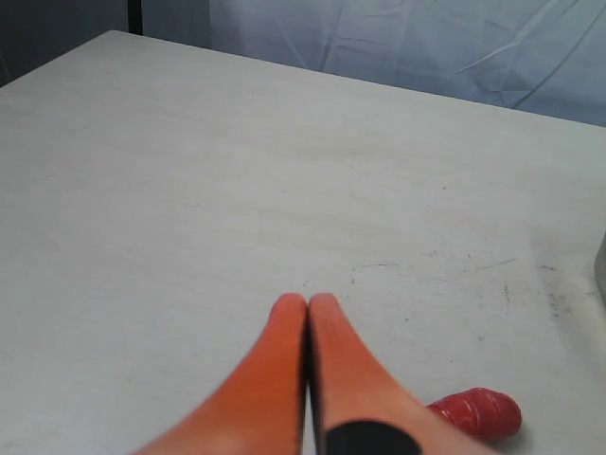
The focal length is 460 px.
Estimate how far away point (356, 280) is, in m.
0.354
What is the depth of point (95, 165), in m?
0.435
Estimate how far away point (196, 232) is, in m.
0.376
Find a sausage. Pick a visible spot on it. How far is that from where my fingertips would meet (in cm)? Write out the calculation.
Where the fingertips would meet: at (308, 331), depth ≈ 12.0 cm
Sausage: at (487, 414), depth ≈ 25.1 cm
Forward = object depth − fingertip depth = 25.1 − 12.0 = 13.1 cm
Right of the fingertips ≈ 9.7 cm
Down from the fingertips ≈ 7.9 cm
Distance = √(forward² + right² + down²) = √(13.1² + 9.7² + 7.9²) = 18.1 cm
